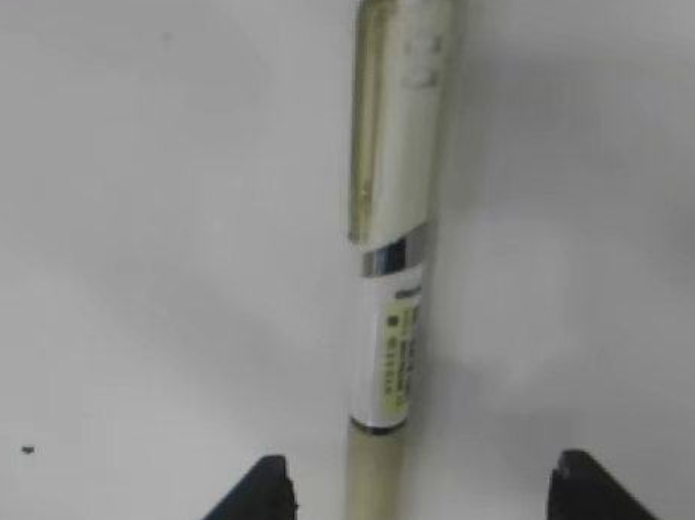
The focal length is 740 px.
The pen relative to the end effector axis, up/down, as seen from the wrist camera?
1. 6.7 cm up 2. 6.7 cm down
1
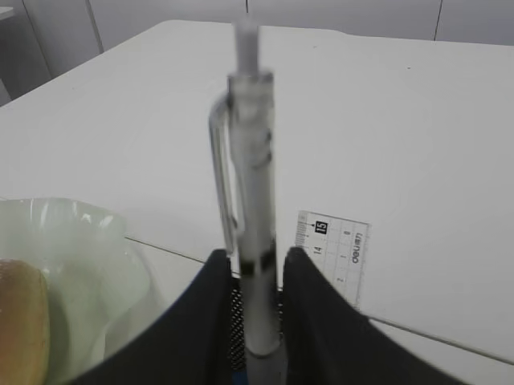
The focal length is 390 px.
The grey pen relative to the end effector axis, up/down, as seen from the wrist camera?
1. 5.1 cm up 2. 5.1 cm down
1
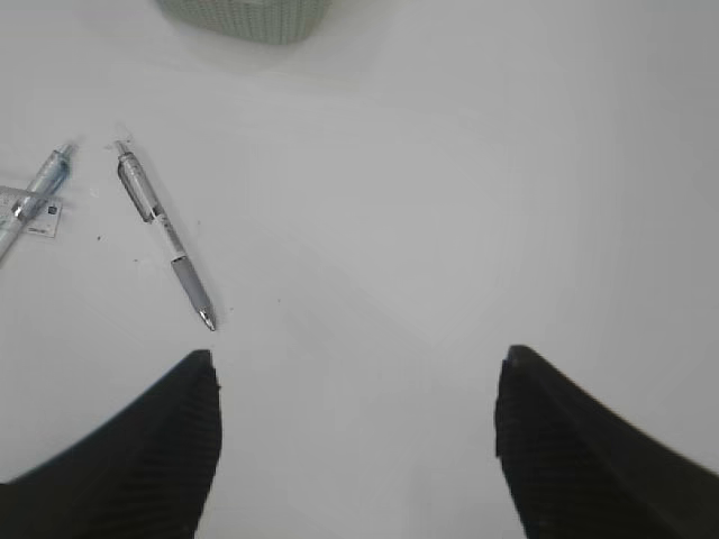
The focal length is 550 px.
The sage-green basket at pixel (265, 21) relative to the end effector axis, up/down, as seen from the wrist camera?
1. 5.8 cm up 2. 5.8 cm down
1
